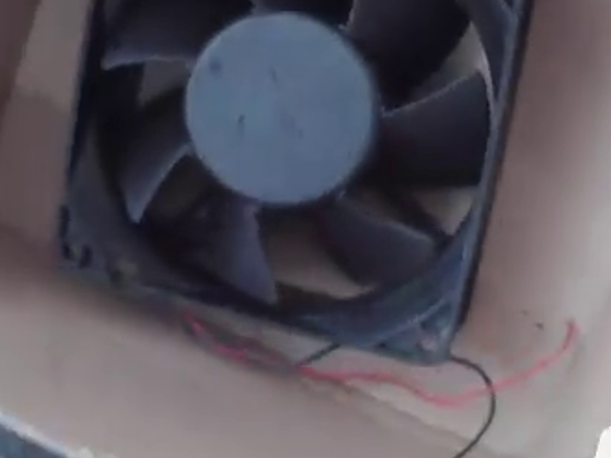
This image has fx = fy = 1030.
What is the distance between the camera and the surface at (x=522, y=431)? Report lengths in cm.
About 23.7 centimetres from the camera.
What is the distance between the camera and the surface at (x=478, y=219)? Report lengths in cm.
About 20.7 centimetres from the camera.
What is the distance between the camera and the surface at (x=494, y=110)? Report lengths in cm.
About 20.3 centimetres from the camera.
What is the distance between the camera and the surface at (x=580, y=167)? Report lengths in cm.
About 22.7 centimetres from the camera.
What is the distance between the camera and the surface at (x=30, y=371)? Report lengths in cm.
About 19.6 centimetres from the camera.
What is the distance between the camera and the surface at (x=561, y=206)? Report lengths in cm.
About 22.9 centimetres from the camera.
